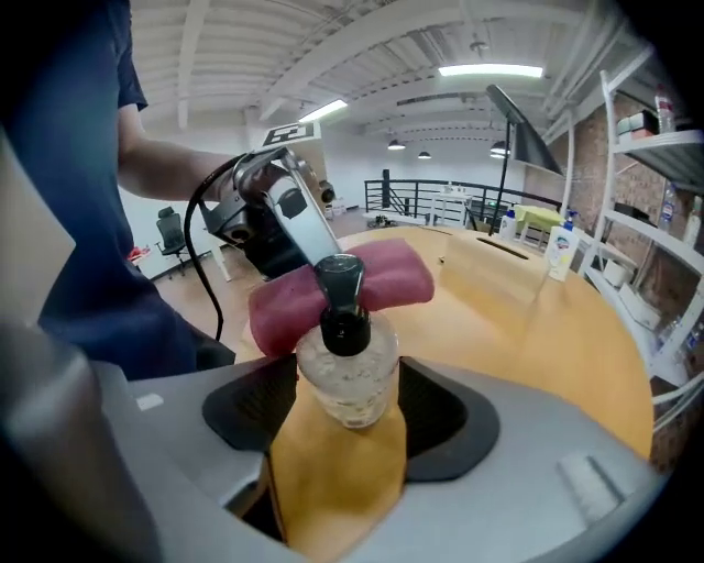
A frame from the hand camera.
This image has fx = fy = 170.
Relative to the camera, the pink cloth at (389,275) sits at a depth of 4.4 in.
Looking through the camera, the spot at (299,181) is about 4.7 in away.
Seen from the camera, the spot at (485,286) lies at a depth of 11.6 in.
